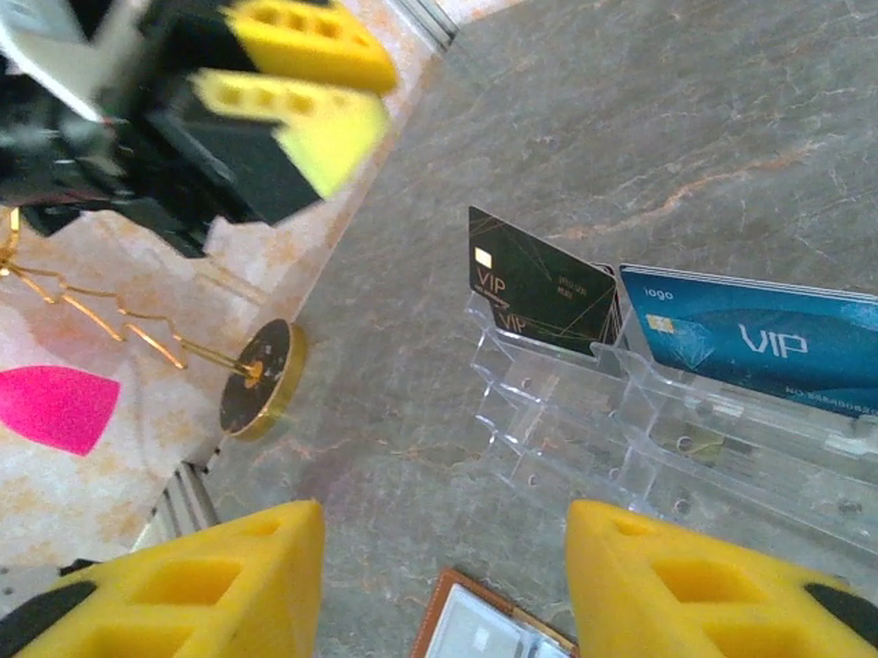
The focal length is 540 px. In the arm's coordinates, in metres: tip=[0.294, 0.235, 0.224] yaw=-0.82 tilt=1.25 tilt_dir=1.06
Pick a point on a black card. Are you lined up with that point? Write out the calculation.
Black card: at (550, 298)
Spot straight below the gripper: (796, 650)
Gap right in the picture ≈ -0.028 m
Gap up in the picture ≈ 0.137 m
Picture right, in the arm's axes = (cos(yaw), sin(yaw)) = (cos(-0.82), sin(-0.82)) = (0.682, -0.731)
Picture up, in the arm's axes = (-sin(yaw), cos(yaw)) = (0.731, 0.682)
Move = gap right * picture right + gap up * picture up = -0.028 * (0.682, -0.731) + 0.137 * (0.731, 0.682) = (0.081, 0.114) m
New position = tip + move = (0.294, 0.235) + (0.081, 0.114) = (0.375, 0.349) m
Distance to move = sqrt(0.081^2 + 0.114^2) = 0.140 m
Lined up (within 0.02 m)? 0.140 >= 0.02, so no
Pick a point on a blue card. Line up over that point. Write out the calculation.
Blue card: at (793, 343)
Spot straight below the gripper: (796, 650)
Gap right in the picture ≈ 0.053 m
Gap up in the picture ≈ 0.070 m
Picture right, in the arm's axes = (cos(yaw), sin(yaw)) = (cos(-0.82), sin(-0.82)) = (0.682, -0.731)
Picture up, in the arm's axes = (-sin(yaw), cos(yaw)) = (0.731, 0.682)
Move = gap right * picture right + gap up * picture up = 0.053 * (0.682, -0.731) + 0.070 * (0.731, 0.682) = (0.087, 0.009) m
New position = tip + move = (0.294, 0.235) + (0.087, 0.009) = (0.381, 0.244) m
Distance to move = sqrt(0.087^2 + 0.009^2) = 0.087 m
Already lined up (within 0.02 m)? 0.087 >= 0.02, so no
